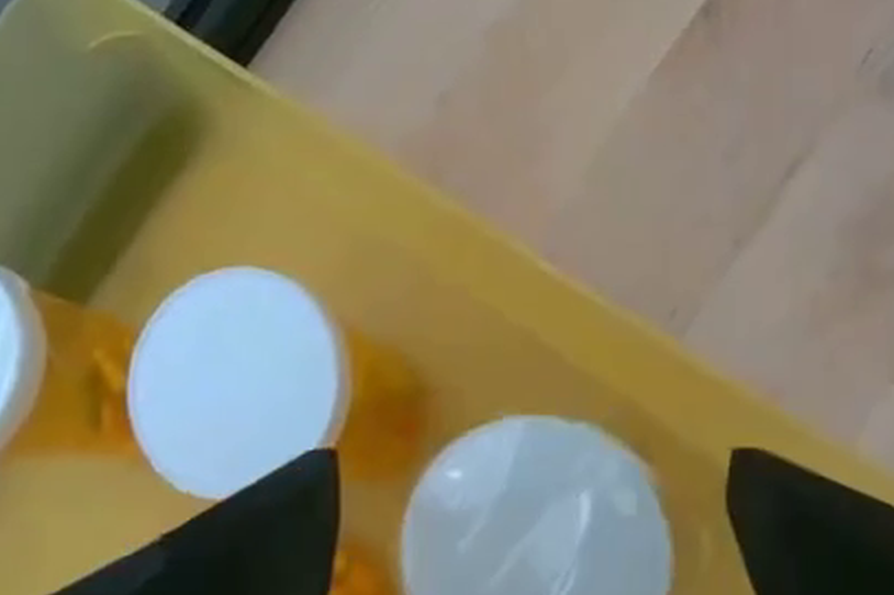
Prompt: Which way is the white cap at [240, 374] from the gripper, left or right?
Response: Easy: left.

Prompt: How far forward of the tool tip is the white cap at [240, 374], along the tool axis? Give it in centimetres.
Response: 2.7 centimetres.

